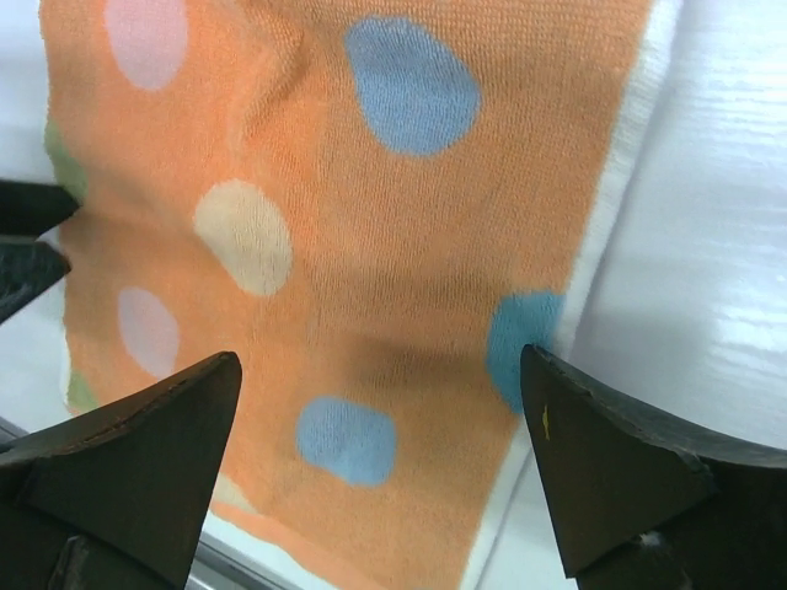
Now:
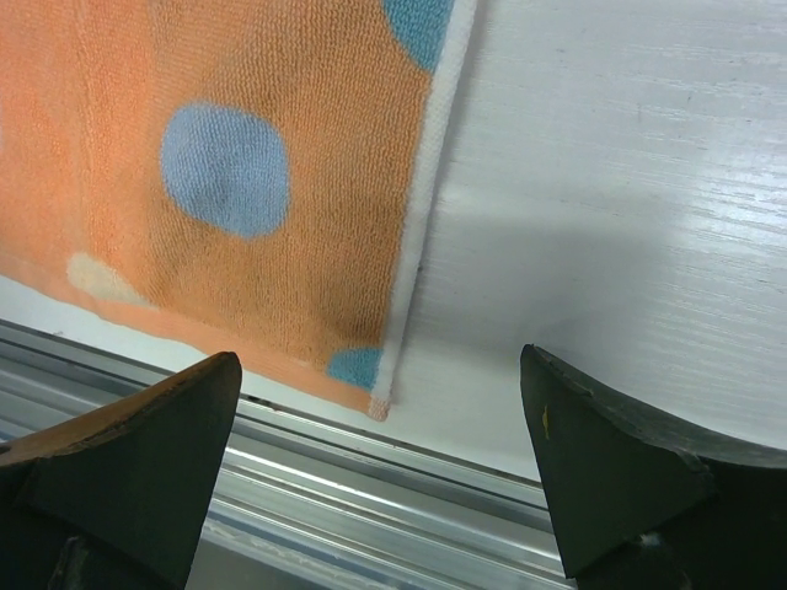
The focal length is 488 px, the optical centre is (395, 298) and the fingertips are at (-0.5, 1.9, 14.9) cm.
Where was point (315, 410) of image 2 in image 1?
out of view
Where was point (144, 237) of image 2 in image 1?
[269, 472]
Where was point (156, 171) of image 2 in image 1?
[291, 431]
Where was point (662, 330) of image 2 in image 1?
out of view
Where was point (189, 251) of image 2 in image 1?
[301, 484]
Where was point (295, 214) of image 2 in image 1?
[396, 480]
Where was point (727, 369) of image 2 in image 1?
out of view
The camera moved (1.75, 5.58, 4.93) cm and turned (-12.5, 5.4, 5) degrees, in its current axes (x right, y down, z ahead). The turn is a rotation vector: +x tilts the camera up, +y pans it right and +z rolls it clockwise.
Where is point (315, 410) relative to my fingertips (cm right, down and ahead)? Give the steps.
In image 1: out of view, so can't triangulate
Estimated depth ≈ 19.8 cm
Right of the camera = (x - centre x) · depth / focal length = (315 - 395) · 19.8 / 488 = -3.2 cm
Down from the camera = (y - centre y) · depth / focal length = (410 - 298) · 19.8 / 488 = 4.5 cm
From the fingertips = (right, down, depth) - fingertips = (-3.2, 4.5, 19.8) - (-0.5, 1.9, 14.9) = (-2.7, 2.6, 4.9) cm
Between the fingers? no
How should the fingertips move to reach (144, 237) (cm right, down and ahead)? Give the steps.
In image 1: (269, 472)
Lens distortion: small
Without the rotation = (269, 472) rotated by (12.5, -5.4, -5) degrees = (238, 374)
Disparity in y = 374 - 237 = 137 px
Pixels from centre = 374 - 298 = 76 px
Depth = (focal length · move down - pixels from centre · move ahead) / disparity = (488 · 5.58 - 76 · 4.93) / 137 = (2723.04 - 374.68) / 137 = 2348.36 / 137 = 17.1 cm
Right of the camera = (x - centre x) · depth / focal length = (144 - 395) · 17.1 / 488 = -8.8 cm
Down from the camera = (y - centre y) · depth / focal length = (237 - 298) · 17.1 / 488 = -2.1 cm
From the fingertips = (right, down, depth) - fingertips = (-8.8, -2.1, 17.1) - (-0.5, 1.9, 14.9) = (-8.3, -4.0, 2.2) cm
Between the fingers? no
